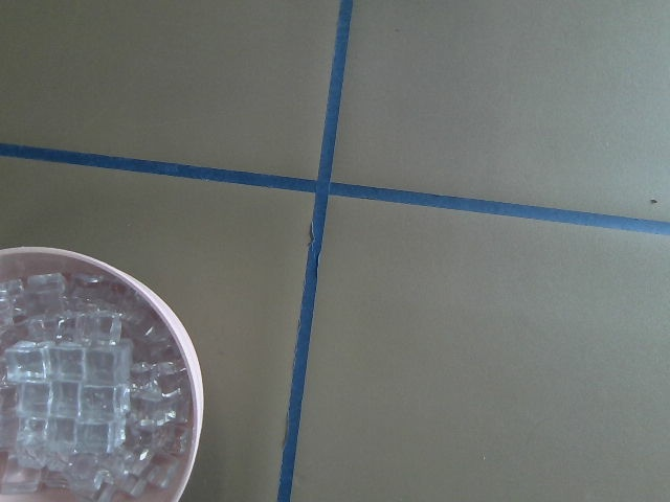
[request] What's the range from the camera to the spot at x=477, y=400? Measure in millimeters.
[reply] about 381 millimeters
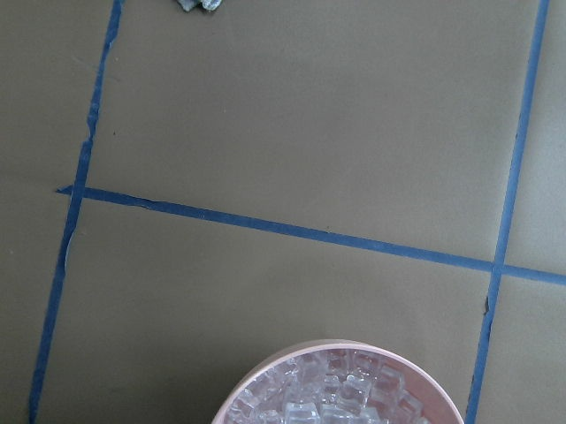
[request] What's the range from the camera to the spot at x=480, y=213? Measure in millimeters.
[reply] about 402 millimeters
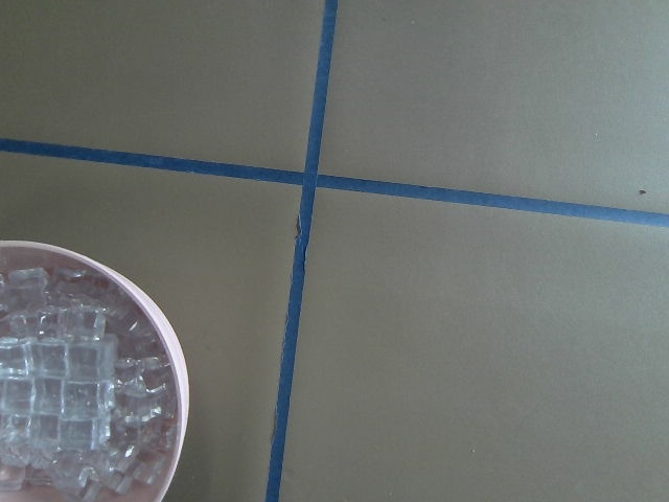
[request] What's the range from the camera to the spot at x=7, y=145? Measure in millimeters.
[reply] about 379 millimeters
